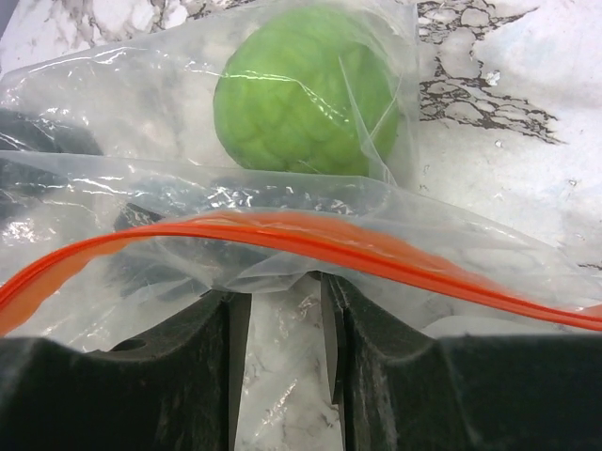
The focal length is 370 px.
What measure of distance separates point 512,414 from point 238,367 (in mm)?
94

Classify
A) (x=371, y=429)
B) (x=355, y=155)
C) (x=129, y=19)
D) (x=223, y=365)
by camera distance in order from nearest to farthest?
(x=371, y=429) → (x=223, y=365) → (x=355, y=155) → (x=129, y=19)

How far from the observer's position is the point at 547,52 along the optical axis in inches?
5.67

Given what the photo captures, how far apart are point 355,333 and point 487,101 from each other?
12.1 centimetres

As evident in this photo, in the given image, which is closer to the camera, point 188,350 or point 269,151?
point 188,350

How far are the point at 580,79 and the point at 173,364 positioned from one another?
0.167 meters

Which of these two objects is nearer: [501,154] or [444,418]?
[444,418]

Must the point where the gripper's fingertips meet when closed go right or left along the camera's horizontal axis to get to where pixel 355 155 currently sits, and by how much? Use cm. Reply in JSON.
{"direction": "right", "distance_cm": 2.6}

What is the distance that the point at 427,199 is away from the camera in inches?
6.09

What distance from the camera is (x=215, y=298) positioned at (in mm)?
105

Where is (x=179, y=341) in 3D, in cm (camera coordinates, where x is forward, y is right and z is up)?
(7.5, -2.5, -2.3)

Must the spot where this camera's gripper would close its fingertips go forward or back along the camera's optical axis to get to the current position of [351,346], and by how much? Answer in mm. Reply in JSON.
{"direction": "back", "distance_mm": 78}

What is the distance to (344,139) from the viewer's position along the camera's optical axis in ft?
0.426

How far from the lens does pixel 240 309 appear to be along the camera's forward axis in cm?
11.5

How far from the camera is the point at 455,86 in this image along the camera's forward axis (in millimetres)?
159

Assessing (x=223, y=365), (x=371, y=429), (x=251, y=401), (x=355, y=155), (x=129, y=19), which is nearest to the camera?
(x=371, y=429)

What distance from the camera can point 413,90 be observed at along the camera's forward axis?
0.169 m

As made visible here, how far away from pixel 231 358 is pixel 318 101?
0.283 feet

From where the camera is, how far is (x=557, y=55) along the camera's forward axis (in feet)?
0.467

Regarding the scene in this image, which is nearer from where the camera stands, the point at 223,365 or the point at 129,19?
the point at 223,365

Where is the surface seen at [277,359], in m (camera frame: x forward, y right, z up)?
(0.179, -0.012, -0.064)

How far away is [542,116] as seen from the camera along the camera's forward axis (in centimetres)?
14.1

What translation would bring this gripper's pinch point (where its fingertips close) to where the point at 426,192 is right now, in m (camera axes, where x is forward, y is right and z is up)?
(0.009, 0.060, 0.033)

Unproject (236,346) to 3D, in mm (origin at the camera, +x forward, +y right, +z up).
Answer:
(109, -20, -35)

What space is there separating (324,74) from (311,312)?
4.11 inches

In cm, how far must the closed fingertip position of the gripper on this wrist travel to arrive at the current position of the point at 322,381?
5.6
